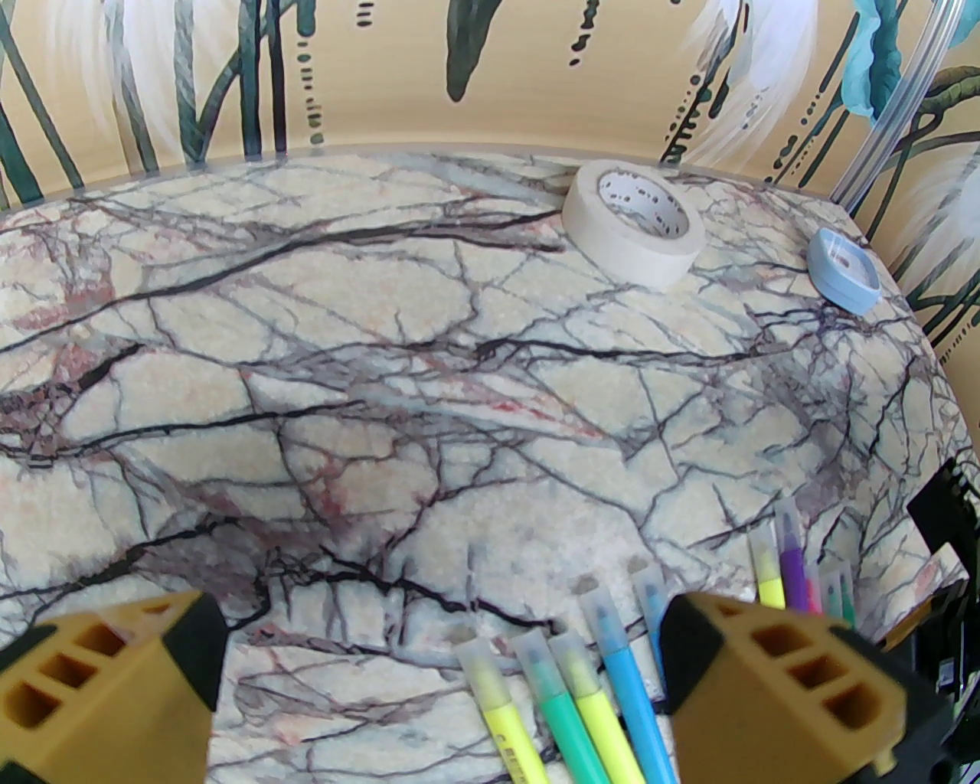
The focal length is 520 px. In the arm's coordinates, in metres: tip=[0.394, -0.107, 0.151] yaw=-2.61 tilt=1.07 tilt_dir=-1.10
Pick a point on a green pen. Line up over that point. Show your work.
Green pen: at (553, 698)
Spot straight below the gripper: (388, 649)
Gap right in the image ~ 0.073 m
Gap up in the image ~ -0.029 m
Image right, in the arm's axes = (cos(yaw), sin(yaw)) = (cos(-2.61), sin(-2.61)) = (-0.862, -0.507)
Image up, in the arm's axes = (-sin(yaw), cos(yaw)) = (0.507, -0.862)
Move = gap right * image right + gap up * image up = 0.073 * (-0.862, -0.507) + (-0.029) * (0.507, -0.862) = (-0.078, -0.012) m
Goal = tip + move = (0.394, -0.107) + (-0.078, -0.012) = (0.316, -0.119) m
Distance to move = sqrt((-0.078)**2 + (-0.012)**2) = 0.079 m
Lined up before moving (within 0.02 m)? 0.079 >= 0.02, so no
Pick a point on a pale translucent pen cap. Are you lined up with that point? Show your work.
Pale translucent pen cap: at (570, 651)
Spot straight below the gripper: (388, 649)
Gap right in the image ~ 0.083 m
Gap up in the image ~ -0.006 m
Image right, in the arm's axes = (cos(yaw), sin(yaw)) = (cos(-2.61), sin(-2.61)) = (-0.862, -0.507)
Image up, in the arm's axes = (-sin(yaw), cos(yaw)) = (0.507, -0.862)
Move = gap right * image right + gap up * image up = 0.083 * (-0.862, -0.507) + (-0.006) * (0.507, -0.862) = (-0.075, -0.037) m
Goal = tip + move = (0.394, -0.107) + (-0.075, -0.037) = (0.319, -0.144) m
Distance to move = sqrt((-0.075)**2 + (-0.037)**2) = 0.084 m
Lined up (within 0.02 m)? 0.084 >= 0.02, so no
